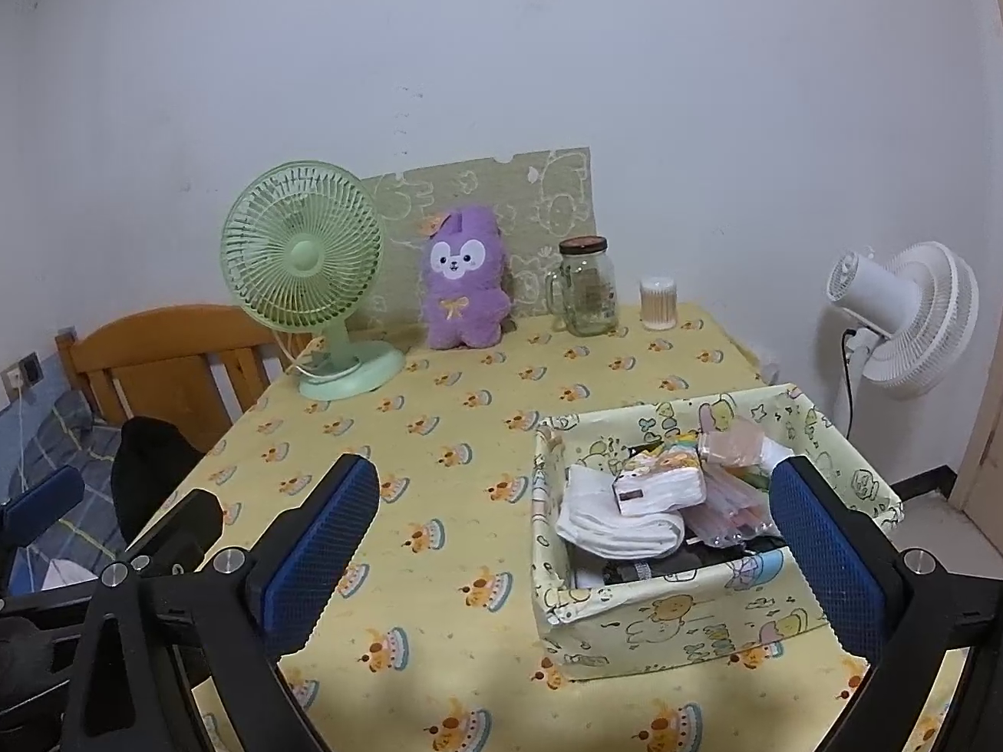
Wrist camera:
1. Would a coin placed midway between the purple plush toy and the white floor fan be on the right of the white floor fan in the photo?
No
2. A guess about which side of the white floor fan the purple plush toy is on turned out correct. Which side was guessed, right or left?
Left
